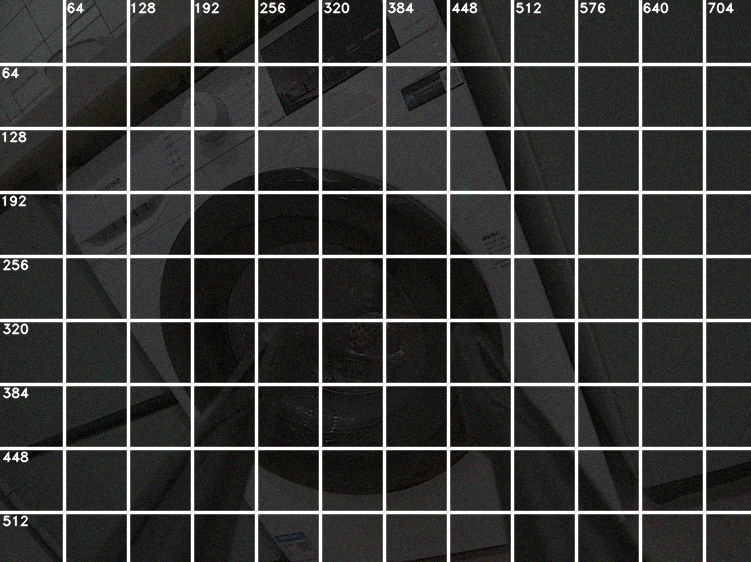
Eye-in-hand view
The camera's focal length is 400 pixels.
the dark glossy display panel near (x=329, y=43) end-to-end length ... 15.5 centimeters.
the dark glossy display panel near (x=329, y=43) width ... 8.3 centimeters.
